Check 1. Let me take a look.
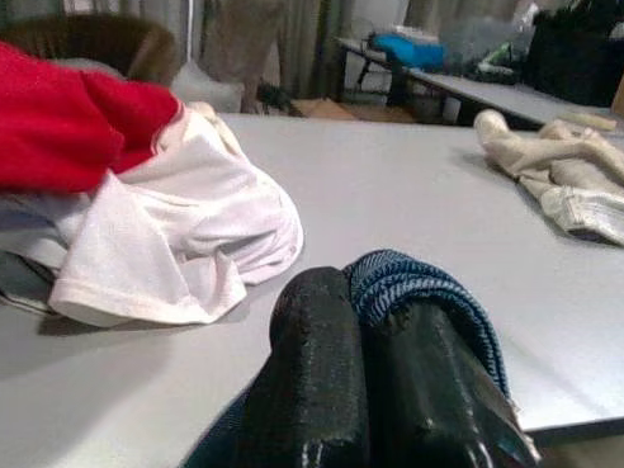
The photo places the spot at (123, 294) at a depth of 291 mm.
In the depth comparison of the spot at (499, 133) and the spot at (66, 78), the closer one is the spot at (66, 78).
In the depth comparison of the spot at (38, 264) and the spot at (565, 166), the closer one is the spot at (38, 264).
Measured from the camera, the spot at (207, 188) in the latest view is 355 mm away.
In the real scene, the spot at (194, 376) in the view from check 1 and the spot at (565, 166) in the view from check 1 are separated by 565 mm, point to point.
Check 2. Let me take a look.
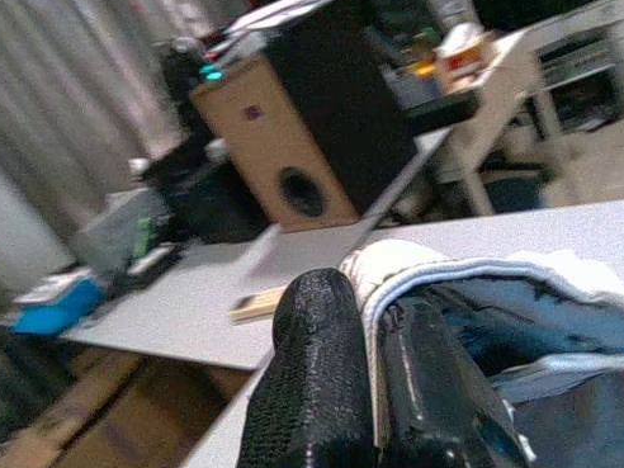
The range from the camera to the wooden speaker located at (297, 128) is 843 mm.
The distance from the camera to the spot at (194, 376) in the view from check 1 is 284 mm.
